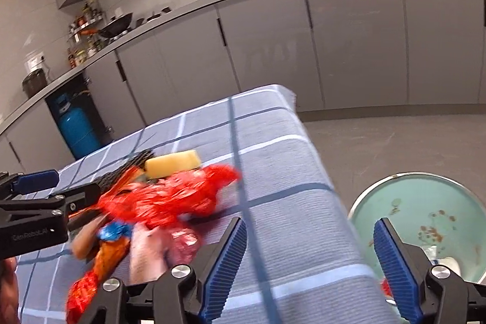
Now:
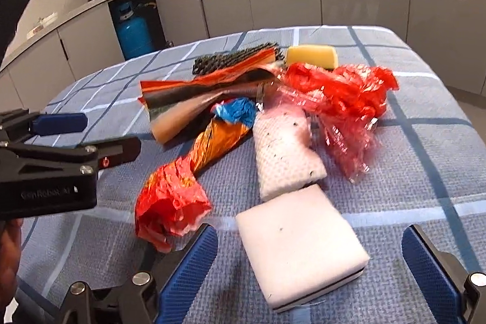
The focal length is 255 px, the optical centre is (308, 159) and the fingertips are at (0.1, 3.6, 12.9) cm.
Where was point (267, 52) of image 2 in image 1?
[131, 171]
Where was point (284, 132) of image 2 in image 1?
[141, 245]
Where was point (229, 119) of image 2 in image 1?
[111, 239]
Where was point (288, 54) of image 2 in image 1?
[147, 168]
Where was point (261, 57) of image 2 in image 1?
[129, 175]
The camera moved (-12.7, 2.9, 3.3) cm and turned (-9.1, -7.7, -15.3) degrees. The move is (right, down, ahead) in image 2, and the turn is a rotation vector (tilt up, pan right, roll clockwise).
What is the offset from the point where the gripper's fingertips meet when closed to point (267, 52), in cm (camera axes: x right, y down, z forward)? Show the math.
In image 1: (131, 171)
Lens distortion: too large to triangulate
Depth by eye ≈ 24.3 cm
Right of the camera ≈ -4.3 cm
Down from the camera ≈ -11.0 cm
Offset = (right, down, depth) - fingertips = (-4.3, -11.0, 24.3) - (0.1, 3.6, 12.9) = (-4.4, -14.6, 11.4) cm
Between the fingers? no
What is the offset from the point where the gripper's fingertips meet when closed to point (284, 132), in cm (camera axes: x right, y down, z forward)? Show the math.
In image 1: (141, 245)
Lens distortion: too large to triangulate
Depth by eye ≈ 19.4 cm
Right of the camera = (x - centre x) × depth / focal length = (284 - 308) × 19.4 / 255 = -1.8 cm
Down from the camera = (y - centre y) × depth / focal length = (132 - 159) × 19.4 / 255 = -2.1 cm
Offset = (right, down, depth) - fingertips = (-1.8, -2.1, 19.4) - (0.1, 3.6, 12.9) = (-1.9, -5.7, 6.5) cm
Between the fingers? no
